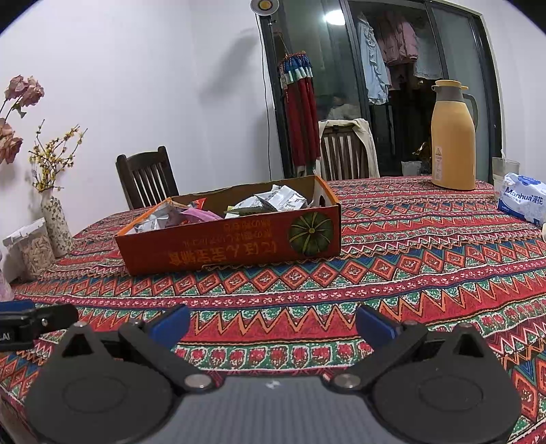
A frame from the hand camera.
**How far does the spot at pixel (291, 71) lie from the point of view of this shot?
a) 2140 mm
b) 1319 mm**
b

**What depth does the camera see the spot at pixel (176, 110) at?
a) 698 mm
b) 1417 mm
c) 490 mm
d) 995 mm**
b

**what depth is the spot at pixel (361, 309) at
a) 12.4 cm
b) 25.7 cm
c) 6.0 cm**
a

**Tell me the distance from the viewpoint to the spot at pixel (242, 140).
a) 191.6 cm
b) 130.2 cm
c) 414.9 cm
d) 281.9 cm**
a

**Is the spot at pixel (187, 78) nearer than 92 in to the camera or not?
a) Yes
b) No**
a

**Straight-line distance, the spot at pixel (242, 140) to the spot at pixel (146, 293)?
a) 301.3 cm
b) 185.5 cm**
b

